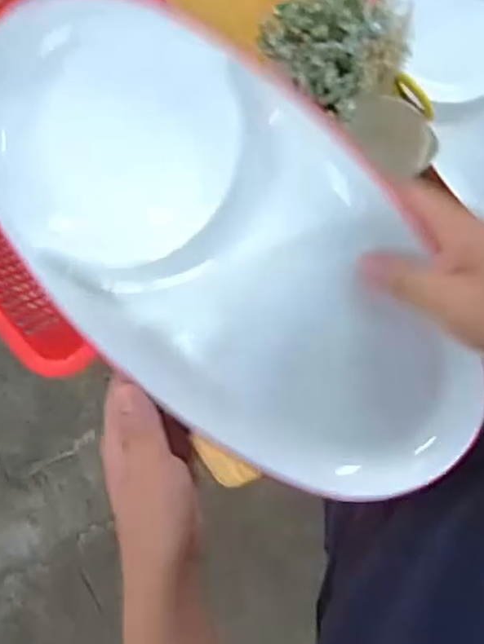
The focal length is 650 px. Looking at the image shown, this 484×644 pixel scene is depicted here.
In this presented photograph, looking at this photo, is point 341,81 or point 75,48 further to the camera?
point 341,81

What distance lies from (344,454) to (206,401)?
0.086 m

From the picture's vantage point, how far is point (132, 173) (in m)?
0.346

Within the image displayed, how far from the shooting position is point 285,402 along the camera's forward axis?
39.5 centimetres

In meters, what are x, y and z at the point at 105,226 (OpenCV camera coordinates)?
(-0.076, -0.054, 0.359)

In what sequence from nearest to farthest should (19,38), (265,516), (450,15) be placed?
(19,38) < (450,15) < (265,516)

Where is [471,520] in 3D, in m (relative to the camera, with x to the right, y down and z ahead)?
(0.124, 0.106, 0.368)

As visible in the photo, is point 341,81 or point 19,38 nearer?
point 19,38

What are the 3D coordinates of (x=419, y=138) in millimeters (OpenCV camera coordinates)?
(133, -138, 475)

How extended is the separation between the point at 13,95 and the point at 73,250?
0.289ft

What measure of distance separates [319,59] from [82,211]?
7.77 inches

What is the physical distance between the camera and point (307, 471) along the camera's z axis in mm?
394

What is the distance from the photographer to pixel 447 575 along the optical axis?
1.093ft

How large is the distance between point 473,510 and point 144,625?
0.195 metres

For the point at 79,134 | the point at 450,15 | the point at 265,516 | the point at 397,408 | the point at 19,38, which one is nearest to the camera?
the point at 19,38

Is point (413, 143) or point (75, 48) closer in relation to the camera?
point (75, 48)

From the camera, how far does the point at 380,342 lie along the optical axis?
38.2 cm

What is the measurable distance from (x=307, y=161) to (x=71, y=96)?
127 millimetres

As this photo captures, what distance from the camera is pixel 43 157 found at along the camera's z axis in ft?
1.111

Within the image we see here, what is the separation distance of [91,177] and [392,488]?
245 mm

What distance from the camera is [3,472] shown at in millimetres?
1537

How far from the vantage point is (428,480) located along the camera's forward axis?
386 millimetres

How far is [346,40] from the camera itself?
0.416 m
